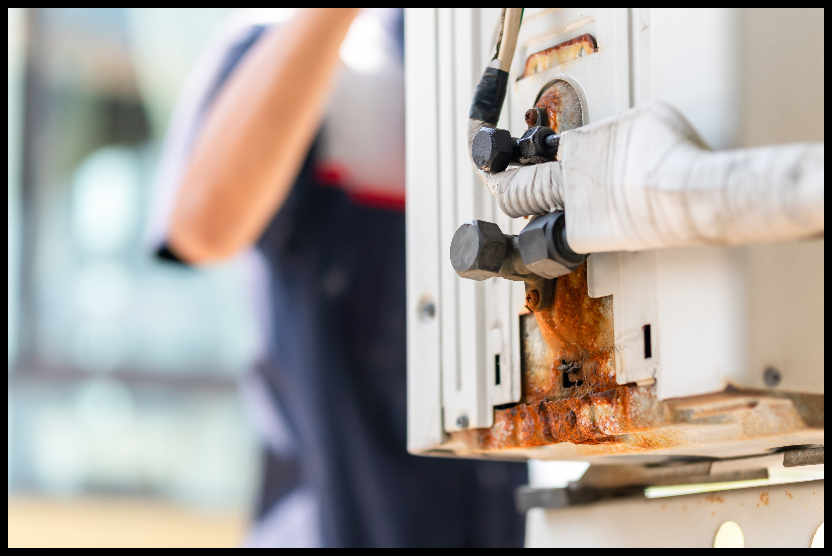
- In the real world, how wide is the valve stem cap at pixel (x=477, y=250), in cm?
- Roughly 3 centimeters.
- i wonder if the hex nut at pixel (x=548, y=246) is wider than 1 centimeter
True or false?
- True.
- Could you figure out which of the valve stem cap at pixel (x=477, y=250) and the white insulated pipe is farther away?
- The valve stem cap.
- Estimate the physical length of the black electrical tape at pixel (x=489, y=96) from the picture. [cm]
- Roughly 3 centimeters.
